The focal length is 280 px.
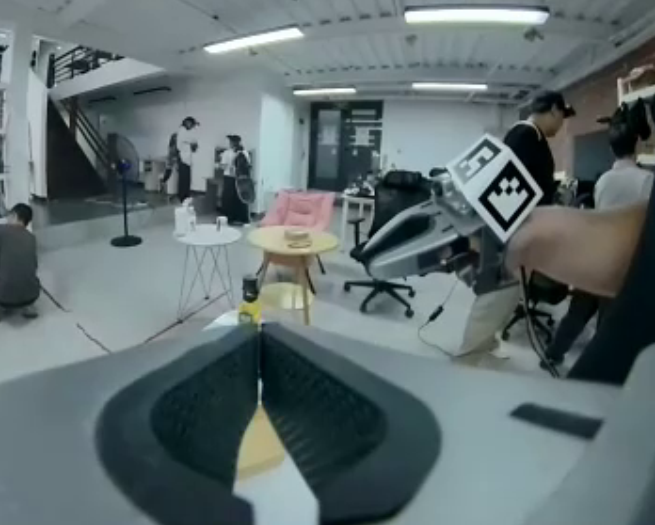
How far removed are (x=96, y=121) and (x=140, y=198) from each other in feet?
9.262

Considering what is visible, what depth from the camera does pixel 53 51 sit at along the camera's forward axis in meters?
3.885

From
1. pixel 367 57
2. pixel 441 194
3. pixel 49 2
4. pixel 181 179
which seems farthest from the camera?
pixel 181 179

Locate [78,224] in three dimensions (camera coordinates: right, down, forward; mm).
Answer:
(-3093, -311, 2705)

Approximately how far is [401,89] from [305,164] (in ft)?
7.496

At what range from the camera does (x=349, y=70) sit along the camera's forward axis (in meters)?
4.317

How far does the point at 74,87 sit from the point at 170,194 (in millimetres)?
3671

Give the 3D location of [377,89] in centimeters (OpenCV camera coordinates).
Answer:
(104.2, -304.7, 461.0)

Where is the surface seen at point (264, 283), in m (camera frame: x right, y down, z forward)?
(-0.601, 0.214, 2.766)

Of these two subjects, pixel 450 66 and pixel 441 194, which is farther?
pixel 450 66

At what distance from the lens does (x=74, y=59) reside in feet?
12.558

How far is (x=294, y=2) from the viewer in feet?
6.973

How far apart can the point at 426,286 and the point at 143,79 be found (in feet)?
19.550

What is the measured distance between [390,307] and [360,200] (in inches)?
58.44

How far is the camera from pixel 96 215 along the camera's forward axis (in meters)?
3.055

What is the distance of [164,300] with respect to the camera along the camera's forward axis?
2188 millimetres

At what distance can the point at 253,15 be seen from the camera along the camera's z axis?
231.2 centimetres

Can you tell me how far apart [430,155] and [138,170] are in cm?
586.6

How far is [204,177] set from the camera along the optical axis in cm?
470.6

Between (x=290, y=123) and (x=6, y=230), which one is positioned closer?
(x=6, y=230)

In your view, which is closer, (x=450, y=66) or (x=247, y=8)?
(x=247, y=8)

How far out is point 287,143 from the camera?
16.567ft

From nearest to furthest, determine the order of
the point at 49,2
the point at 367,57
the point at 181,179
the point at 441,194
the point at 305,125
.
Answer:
the point at 441,194 < the point at 49,2 < the point at 367,57 < the point at 181,179 < the point at 305,125
